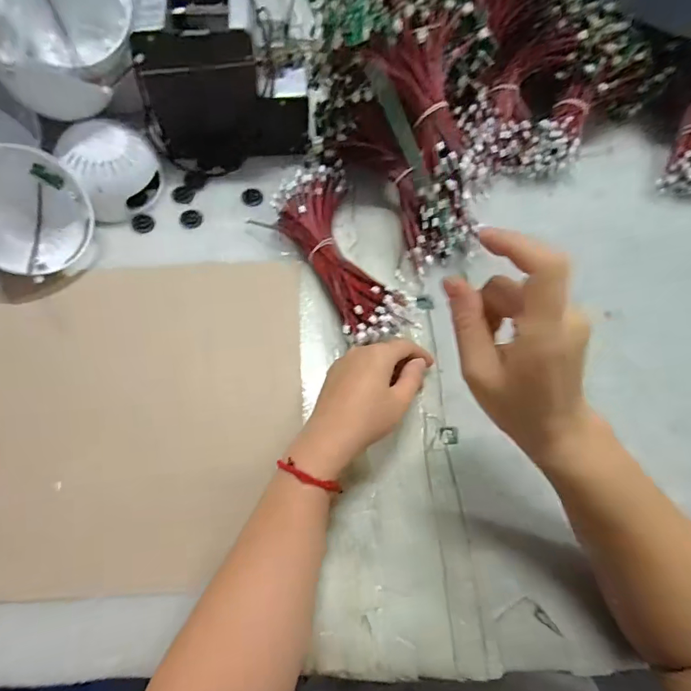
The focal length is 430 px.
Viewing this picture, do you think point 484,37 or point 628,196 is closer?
point 484,37

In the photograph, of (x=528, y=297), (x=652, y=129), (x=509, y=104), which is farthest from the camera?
(x=652, y=129)

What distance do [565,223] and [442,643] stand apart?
47.1cm

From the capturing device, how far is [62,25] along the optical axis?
17.35 inches

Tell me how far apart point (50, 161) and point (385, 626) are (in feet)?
1.731

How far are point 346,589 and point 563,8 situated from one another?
2.083ft

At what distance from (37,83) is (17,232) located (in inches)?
5.51

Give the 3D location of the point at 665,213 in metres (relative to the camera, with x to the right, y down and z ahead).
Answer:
(0.370, -0.149, 0.549)

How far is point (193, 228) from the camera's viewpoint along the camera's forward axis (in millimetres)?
488

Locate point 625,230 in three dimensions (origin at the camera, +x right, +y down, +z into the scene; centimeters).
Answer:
(31.8, -12.8, 53.5)

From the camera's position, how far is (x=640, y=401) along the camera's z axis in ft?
1.579

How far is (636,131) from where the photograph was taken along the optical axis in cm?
60.9

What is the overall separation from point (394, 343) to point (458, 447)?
121 millimetres

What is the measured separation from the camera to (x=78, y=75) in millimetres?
409

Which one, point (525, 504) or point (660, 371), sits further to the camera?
point (660, 371)

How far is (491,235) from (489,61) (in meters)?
0.358

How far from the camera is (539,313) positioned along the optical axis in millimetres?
233

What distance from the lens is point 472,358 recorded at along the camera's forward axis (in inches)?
10.47

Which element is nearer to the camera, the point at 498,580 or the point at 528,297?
the point at 528,297

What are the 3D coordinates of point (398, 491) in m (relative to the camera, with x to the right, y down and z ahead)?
(0.046, 0.133, 0.381)

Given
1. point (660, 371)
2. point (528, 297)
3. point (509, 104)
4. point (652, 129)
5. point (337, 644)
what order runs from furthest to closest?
point (652, 129) > point (509, 104) > point (660, 371) > point (337, 644) > point (528, 297)

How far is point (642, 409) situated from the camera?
480mm

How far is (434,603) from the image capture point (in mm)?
346
